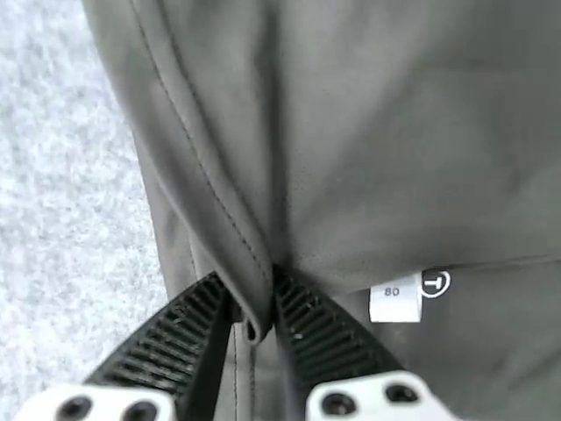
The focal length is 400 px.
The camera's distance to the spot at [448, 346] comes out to 14.5 cm.
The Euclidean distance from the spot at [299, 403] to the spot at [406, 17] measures 10.0 cm.
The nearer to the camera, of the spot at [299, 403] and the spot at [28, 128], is the spot at [299, 403].
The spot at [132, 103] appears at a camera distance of 11.4 cm.
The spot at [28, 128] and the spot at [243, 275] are 8.6 cm apart.
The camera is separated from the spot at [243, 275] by 11.7 cm.
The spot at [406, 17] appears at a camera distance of 10.9 cm.
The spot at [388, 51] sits 11.3 cm from the camera.
